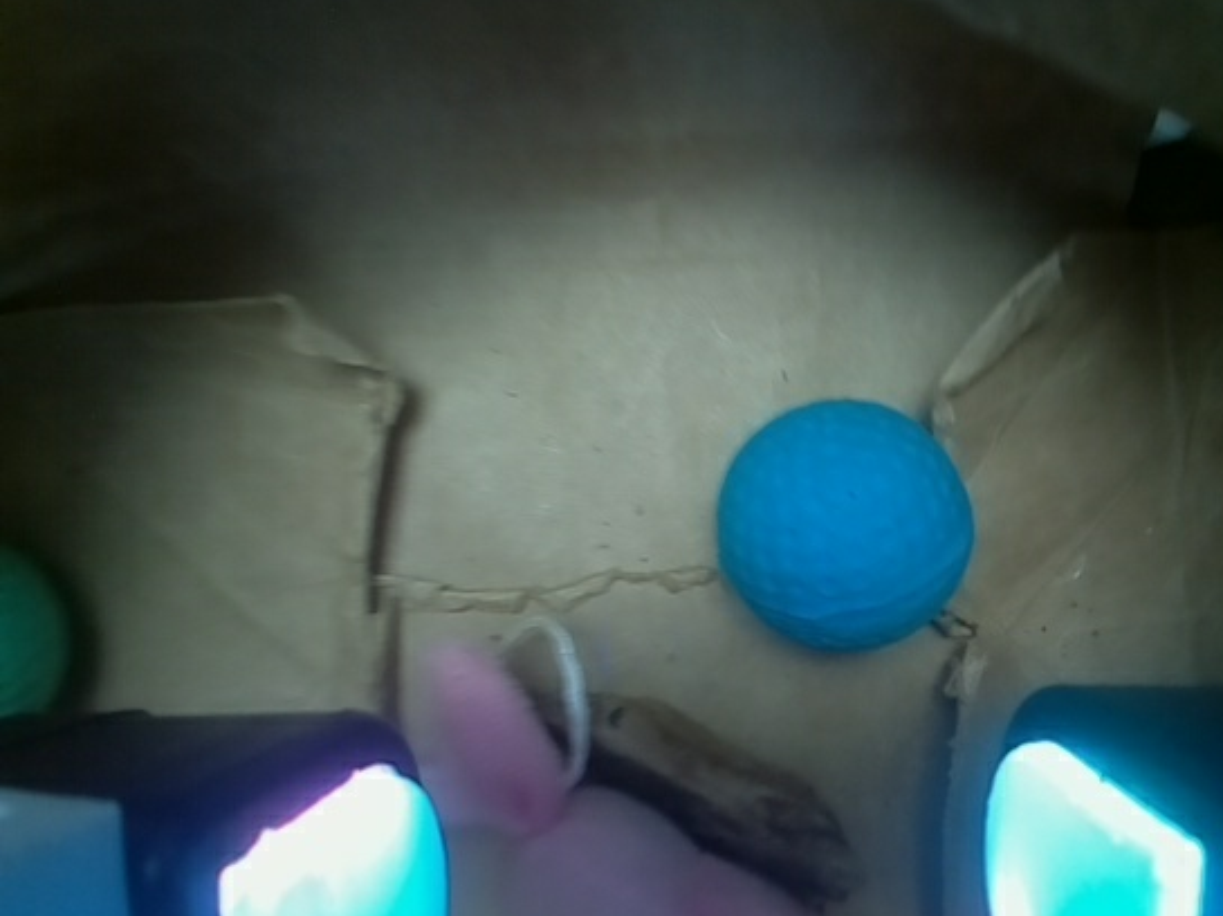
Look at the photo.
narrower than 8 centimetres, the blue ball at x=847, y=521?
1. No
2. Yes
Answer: 2
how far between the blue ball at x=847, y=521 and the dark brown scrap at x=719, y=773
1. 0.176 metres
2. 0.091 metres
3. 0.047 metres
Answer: 3
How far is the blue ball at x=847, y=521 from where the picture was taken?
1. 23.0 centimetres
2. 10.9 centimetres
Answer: 2
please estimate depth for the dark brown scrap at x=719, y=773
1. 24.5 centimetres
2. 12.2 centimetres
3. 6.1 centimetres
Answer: 2
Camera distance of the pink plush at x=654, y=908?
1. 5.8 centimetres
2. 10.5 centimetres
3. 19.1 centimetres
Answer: 2
